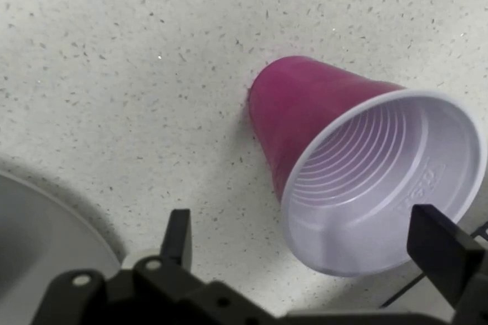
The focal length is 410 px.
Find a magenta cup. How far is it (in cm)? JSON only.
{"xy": [372, 143], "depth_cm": 22.2}
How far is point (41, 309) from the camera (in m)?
0.09
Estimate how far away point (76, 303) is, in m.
0.10
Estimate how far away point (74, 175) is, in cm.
26.4
